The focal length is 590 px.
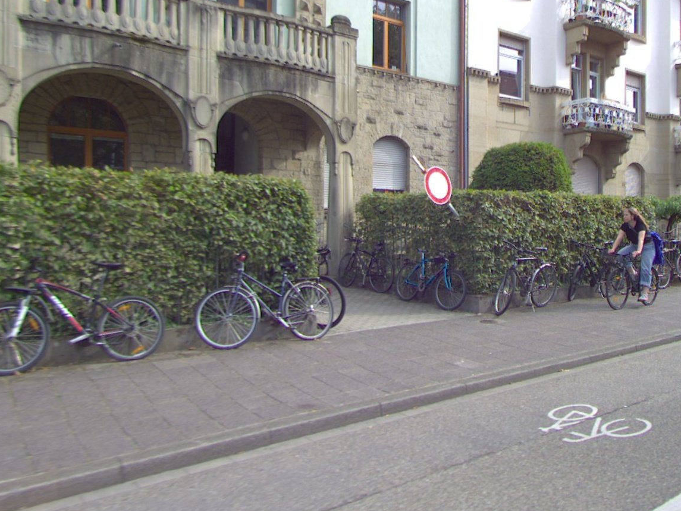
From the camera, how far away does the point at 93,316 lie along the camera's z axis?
256 inches

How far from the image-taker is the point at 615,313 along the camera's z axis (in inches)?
357

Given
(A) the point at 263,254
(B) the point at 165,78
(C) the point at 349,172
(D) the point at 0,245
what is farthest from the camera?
(C) the point at 349,172

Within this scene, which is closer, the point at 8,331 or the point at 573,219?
the point at 8,331

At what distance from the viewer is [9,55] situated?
924 cm

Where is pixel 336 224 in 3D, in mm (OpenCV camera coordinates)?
(-73, -631, 12515)

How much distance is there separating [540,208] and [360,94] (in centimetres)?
657

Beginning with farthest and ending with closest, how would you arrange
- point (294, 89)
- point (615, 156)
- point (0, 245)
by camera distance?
point (615, 156)
point (294, 89)
point (0, 245)

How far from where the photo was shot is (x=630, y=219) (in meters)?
9.91

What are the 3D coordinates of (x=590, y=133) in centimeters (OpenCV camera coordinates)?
(823, -386, 1857)

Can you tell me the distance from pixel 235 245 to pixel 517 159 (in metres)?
6.90

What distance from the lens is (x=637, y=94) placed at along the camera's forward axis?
73.7 feet

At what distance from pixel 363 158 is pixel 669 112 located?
51.1 feet

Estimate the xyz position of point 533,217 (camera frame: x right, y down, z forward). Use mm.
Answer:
(3388, -637, 10040)

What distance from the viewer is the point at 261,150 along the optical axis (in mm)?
13233

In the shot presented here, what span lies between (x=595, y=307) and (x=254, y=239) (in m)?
5.84

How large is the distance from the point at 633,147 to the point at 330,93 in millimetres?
15442

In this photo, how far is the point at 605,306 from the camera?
956 centimetres

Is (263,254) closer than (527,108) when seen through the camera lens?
Yes

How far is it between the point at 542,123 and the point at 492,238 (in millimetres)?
11279

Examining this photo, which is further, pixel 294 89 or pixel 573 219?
pixel 294 89

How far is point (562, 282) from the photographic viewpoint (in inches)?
415

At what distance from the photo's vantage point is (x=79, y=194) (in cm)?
623
